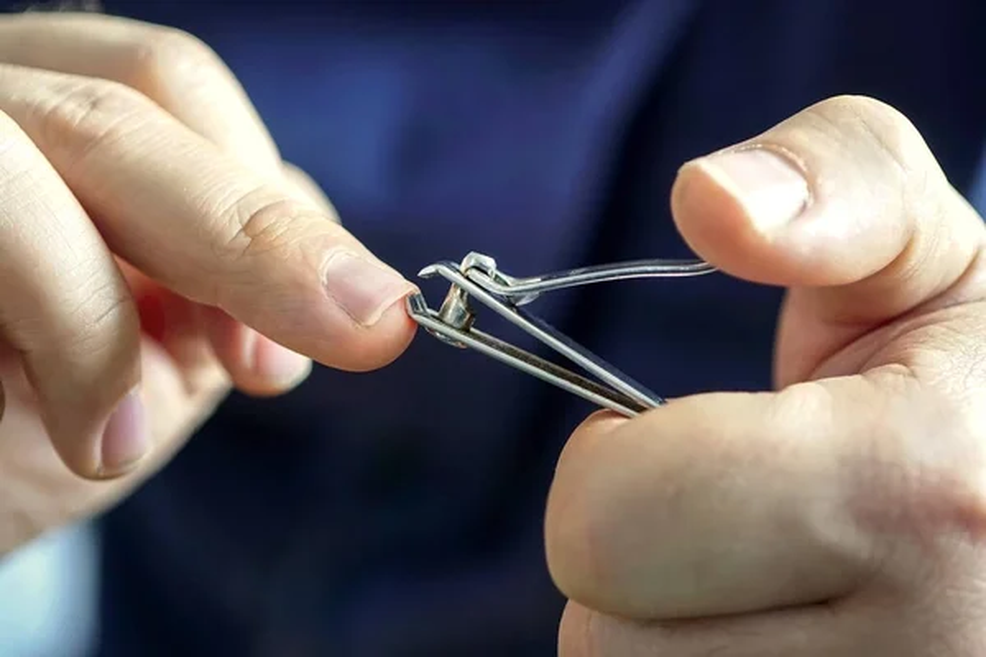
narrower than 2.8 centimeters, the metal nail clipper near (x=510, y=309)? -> Yes.
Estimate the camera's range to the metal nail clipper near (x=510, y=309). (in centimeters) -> Its depth is about 22.1 centimeters.
